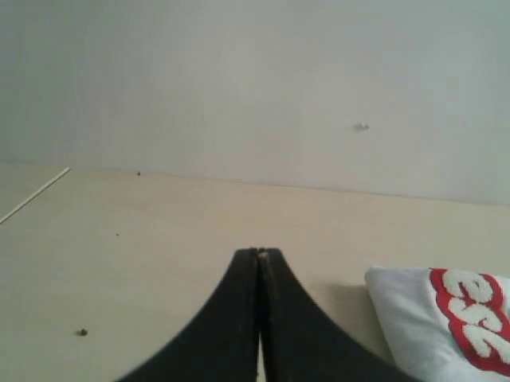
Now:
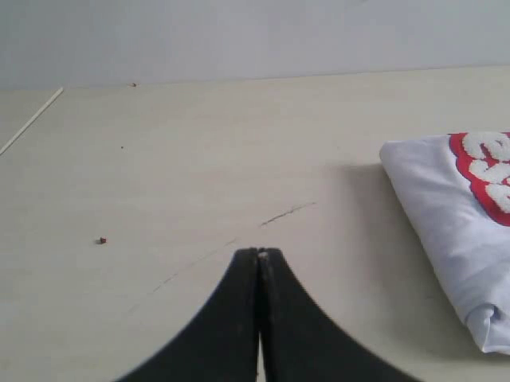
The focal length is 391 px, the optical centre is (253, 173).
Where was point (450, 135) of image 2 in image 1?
[431, 269]
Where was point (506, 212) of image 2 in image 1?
[482, 356]
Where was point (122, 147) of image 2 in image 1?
[117, 234]
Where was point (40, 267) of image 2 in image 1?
[15, 352]
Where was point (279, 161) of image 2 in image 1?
hidden
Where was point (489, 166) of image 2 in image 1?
[467, 306]
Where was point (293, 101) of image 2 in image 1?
[287, 210]
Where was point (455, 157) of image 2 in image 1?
[435, 292]
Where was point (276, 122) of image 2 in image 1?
[269, 229]
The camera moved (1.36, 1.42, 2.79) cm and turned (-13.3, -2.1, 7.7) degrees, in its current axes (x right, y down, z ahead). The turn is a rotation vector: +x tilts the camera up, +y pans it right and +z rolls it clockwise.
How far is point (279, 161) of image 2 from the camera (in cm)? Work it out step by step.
In image 1: hidden, so can't triangulate
Depth by eye ≈ 46.9 cm
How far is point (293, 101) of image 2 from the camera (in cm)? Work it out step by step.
In image 1: (287, 210)
Lens distortion: small
With the camera's turn undone = (287, 210) rotated by (13.3, 2.1, -7.7) degrees = (300, 113)
Disparity in y = 113 - 101 = 12 px
Pixels from centre = 113 - 173 = -60 px
Depth = (focal length × move down - pixels from centre × move ahead) / disparity = (391 × 1.42 - (-60) × 2.79) / 12 = (555.22 - (-167.4)) / 12 = 722.62 / 12 = 60.2 cm
